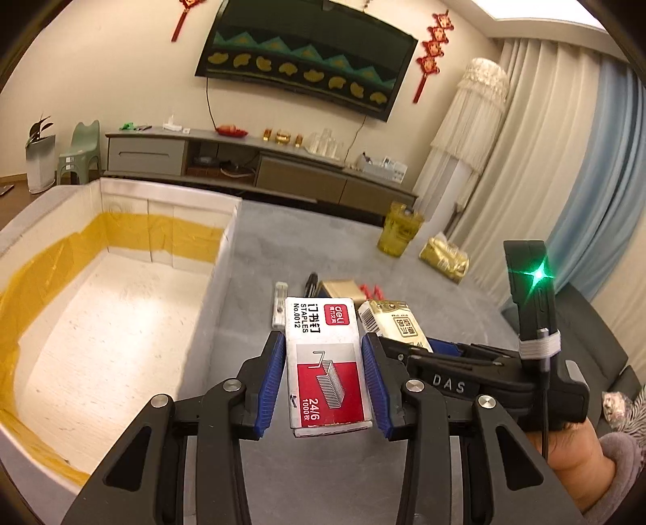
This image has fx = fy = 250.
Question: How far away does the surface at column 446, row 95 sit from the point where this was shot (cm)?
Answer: 153.2 centimetres

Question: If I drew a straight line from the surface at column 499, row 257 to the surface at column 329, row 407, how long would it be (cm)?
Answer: 192.3 centimetres

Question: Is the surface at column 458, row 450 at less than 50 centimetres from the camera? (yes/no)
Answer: Yes

